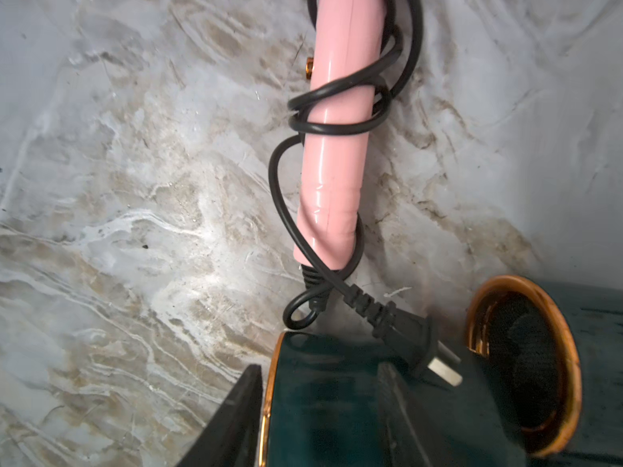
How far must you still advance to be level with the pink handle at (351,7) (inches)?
about 3.9 inches
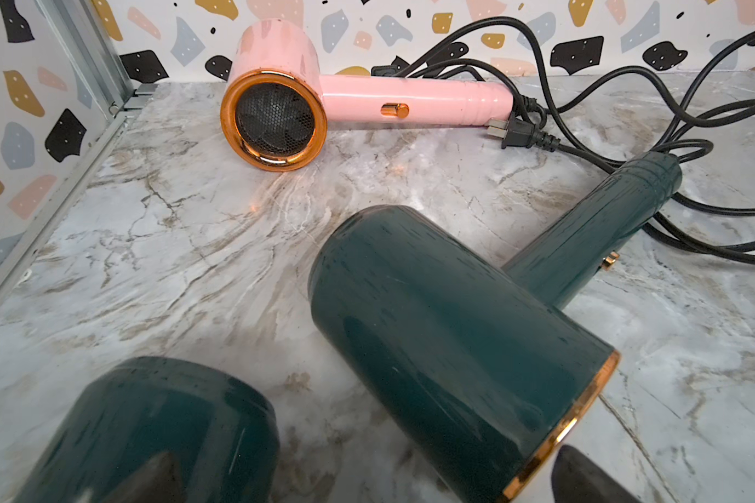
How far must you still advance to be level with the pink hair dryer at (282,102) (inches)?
about 8.9 inches
